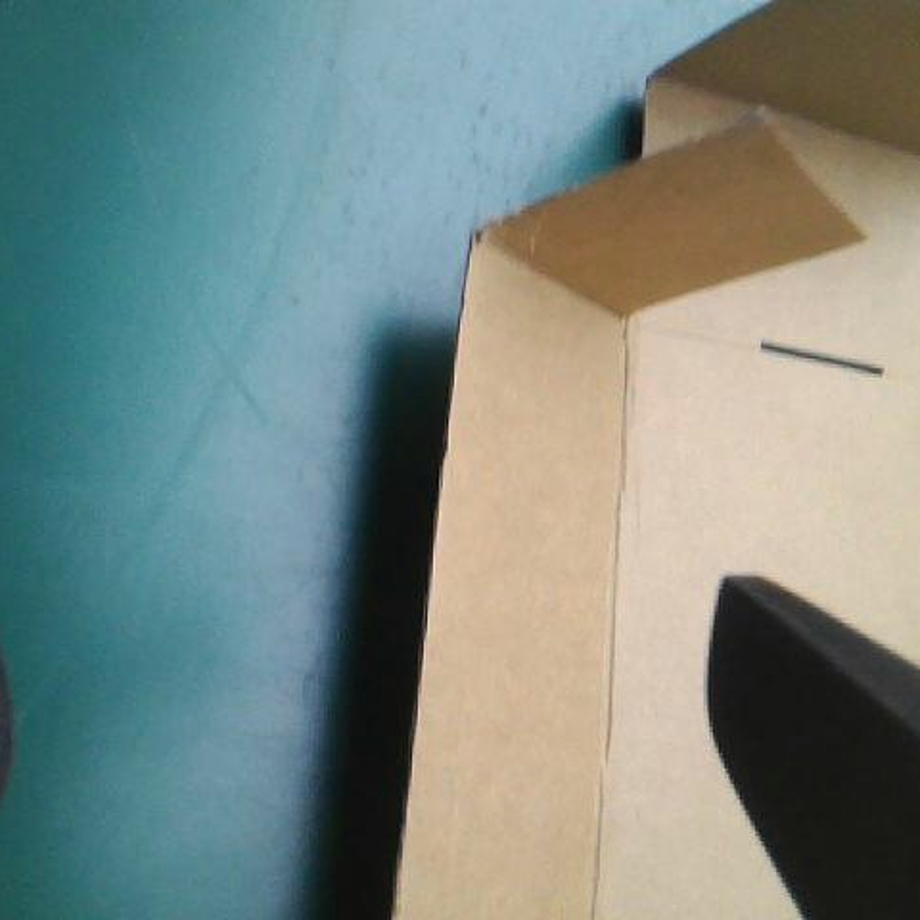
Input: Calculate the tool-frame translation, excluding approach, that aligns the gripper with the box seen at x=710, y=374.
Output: Right: 144mm, down: 46mm
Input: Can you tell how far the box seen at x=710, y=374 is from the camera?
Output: Approximately 373mm
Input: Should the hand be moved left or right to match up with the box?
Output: Right
